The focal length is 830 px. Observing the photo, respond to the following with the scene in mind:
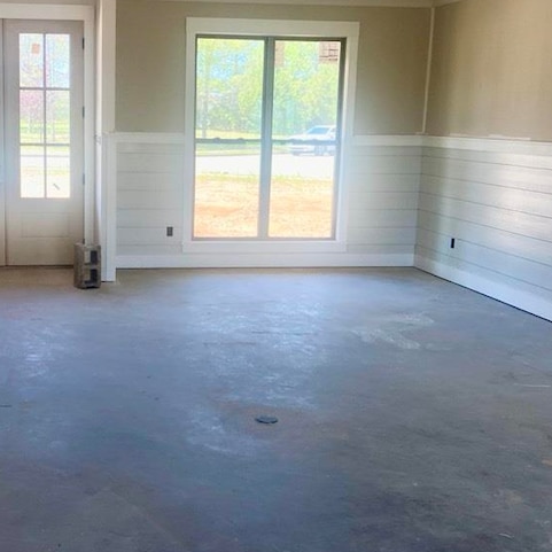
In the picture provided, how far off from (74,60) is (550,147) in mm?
4376

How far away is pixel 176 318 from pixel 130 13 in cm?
328

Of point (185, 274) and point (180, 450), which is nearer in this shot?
point (180, 450)

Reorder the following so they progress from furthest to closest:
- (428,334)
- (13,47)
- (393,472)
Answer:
(13,47), (428,334), (393,472)

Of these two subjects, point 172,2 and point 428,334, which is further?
point 172,2

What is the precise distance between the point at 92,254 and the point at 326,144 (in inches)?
108

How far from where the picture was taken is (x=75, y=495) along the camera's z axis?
3259mm

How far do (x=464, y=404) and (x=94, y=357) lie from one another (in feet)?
7.30

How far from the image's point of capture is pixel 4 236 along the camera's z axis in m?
8.08

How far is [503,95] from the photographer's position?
707 cm

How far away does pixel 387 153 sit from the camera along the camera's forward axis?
8522mm

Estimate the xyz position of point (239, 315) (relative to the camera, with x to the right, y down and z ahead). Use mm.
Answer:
(-279, 297, 6356)

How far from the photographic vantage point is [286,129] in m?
8.37

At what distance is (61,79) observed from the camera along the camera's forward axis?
7885 mm

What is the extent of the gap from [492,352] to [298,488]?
2554mm

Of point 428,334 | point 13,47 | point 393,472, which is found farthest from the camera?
point 13,47

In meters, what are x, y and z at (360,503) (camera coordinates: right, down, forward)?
(0.33, 0.89, 3.27)

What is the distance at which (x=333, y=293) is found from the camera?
728 cm

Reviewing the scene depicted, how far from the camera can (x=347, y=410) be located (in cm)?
434

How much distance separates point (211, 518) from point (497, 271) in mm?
4699

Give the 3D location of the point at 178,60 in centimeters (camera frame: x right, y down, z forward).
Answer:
(-93, -205, 798)

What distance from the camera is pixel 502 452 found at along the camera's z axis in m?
3.83
